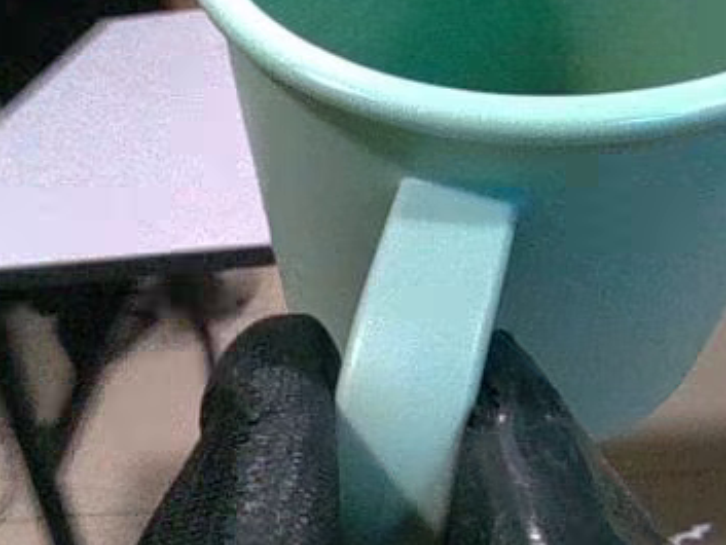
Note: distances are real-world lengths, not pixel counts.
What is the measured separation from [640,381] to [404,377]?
0.061 meters

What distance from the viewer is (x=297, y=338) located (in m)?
0.083

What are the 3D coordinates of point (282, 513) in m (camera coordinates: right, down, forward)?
(-0.006, 0.018, 0.062)

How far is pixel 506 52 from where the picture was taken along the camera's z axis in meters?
0.159

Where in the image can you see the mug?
(572, 101)

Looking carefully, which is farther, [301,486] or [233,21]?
[233,21]

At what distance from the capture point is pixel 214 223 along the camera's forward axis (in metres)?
0.497

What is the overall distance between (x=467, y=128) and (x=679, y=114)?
0.018m

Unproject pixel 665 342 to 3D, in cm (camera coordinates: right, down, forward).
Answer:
(4.1, 1.0, 11.7)

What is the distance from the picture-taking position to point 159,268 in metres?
0.478

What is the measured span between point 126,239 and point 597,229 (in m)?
0.443

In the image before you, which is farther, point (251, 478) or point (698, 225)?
point (698, 225)

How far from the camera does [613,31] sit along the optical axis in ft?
0.481

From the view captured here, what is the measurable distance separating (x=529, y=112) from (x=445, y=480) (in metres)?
0.033

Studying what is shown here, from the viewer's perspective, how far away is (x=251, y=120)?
102 millimetres

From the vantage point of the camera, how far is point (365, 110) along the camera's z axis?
0.254ft

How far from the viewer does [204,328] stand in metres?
1.153

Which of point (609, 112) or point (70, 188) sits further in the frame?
point (70, 188)
